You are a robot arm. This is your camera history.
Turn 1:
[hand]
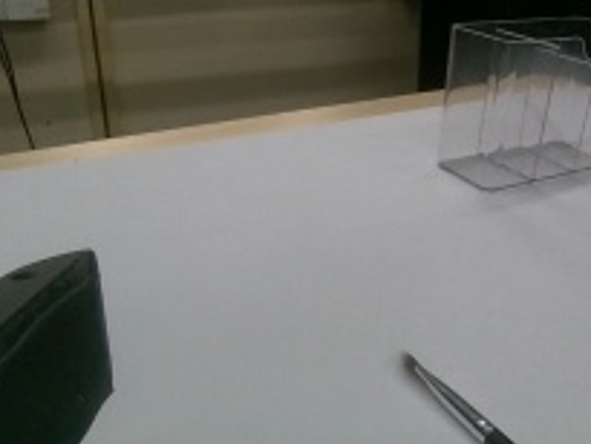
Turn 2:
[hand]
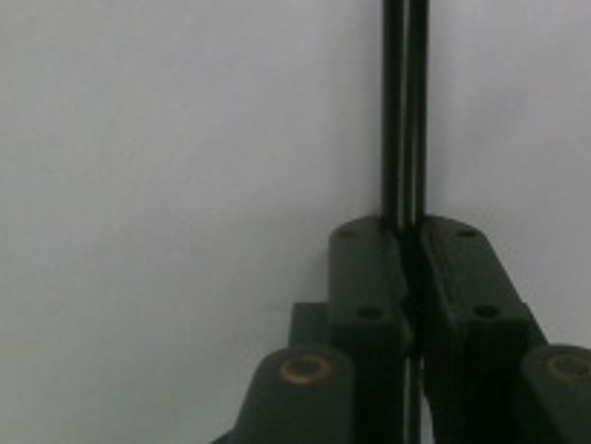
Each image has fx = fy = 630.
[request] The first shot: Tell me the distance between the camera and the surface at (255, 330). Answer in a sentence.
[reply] The camera is 279 mm from the surface at (255, 330).
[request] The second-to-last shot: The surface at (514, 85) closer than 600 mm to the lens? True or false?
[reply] True.
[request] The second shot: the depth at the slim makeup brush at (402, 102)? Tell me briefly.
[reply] Maybe 88 mm.
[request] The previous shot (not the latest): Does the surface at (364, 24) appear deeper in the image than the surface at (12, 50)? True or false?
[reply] True.
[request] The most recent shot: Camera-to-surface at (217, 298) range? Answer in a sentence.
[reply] The surface at (217, 298) sits about 109 mm away.
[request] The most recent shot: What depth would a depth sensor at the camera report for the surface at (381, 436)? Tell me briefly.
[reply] 73 mm or so.
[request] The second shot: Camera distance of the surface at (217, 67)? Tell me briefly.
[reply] 106 mm or so.
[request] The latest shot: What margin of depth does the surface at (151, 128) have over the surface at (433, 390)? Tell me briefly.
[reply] 24 mm more distance.
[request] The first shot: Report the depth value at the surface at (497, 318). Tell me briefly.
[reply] Close to 286 mm.
